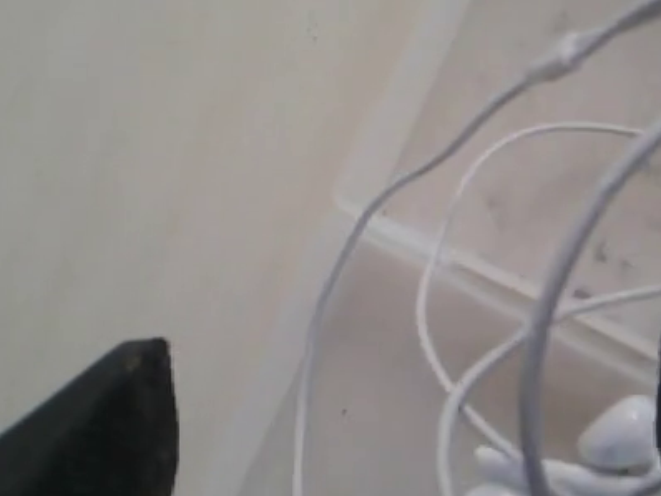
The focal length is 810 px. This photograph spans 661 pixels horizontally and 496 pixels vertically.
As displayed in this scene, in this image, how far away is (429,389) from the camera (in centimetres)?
18.0

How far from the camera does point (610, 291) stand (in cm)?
16.5

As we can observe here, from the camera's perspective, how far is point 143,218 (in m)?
0.23

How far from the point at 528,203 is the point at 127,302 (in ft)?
0.36

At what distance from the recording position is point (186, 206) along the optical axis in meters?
0.22

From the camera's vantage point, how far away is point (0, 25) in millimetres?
272

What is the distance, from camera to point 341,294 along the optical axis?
19.5 centimetres

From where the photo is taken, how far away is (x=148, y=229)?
0.743 feet

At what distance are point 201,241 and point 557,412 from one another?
0.330 feet

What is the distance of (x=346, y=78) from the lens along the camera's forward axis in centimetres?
20.5

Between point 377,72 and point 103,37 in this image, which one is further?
point 103,37

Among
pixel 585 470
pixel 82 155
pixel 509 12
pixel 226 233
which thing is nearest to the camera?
pixel 585 470

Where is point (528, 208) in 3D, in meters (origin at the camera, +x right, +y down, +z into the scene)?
(0.044, -0.009, 0.176)

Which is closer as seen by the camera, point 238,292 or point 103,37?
point 238,292

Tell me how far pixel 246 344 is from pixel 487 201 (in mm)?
69

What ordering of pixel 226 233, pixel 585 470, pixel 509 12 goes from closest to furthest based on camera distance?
pixel 585 470
pixel 509 12
pixel 226 233

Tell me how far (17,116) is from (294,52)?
9.8cm

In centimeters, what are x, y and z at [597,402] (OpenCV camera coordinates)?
(5.3, 3.1, 16.3)

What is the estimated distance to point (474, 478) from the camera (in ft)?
0.56

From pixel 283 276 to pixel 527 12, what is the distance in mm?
86

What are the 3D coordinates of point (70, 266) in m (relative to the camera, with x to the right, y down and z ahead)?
(-0.072, 0.005, 0.237)

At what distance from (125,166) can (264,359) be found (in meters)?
0.07

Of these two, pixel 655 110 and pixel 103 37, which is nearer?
pixel 655 110
